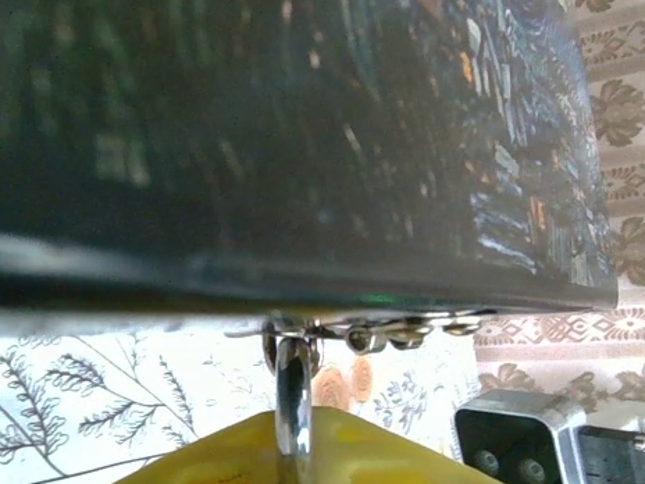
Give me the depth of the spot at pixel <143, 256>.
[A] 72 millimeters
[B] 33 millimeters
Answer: B
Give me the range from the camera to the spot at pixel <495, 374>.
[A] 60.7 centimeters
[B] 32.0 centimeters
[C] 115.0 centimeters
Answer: A
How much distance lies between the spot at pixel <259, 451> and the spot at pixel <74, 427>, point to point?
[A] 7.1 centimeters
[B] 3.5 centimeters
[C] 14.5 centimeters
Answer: A
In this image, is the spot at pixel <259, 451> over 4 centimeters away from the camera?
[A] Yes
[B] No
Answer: A
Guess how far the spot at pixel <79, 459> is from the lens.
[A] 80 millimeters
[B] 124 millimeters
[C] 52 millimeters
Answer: B
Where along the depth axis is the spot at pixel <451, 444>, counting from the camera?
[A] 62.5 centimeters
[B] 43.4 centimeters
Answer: B
